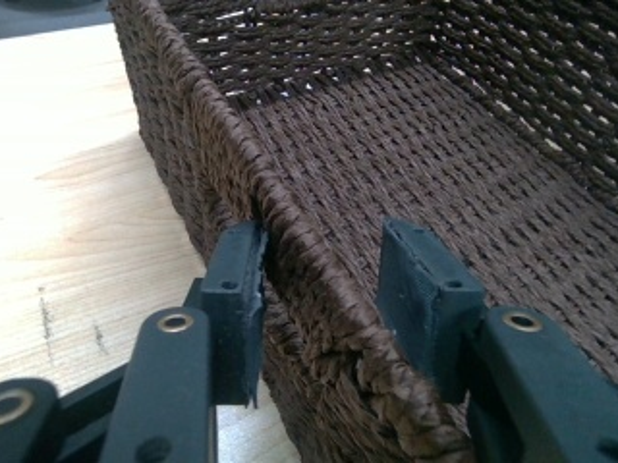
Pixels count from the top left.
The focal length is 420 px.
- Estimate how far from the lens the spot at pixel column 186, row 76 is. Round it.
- 0.14 m
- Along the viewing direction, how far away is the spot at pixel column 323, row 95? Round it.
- 0.31 m
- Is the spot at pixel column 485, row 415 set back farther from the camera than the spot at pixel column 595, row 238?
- No
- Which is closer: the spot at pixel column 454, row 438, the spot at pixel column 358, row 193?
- The spot at pixel column 454, row 438
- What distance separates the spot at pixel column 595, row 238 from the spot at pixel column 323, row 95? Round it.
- 0.19 m
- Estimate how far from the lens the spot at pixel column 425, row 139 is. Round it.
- 0.29 m
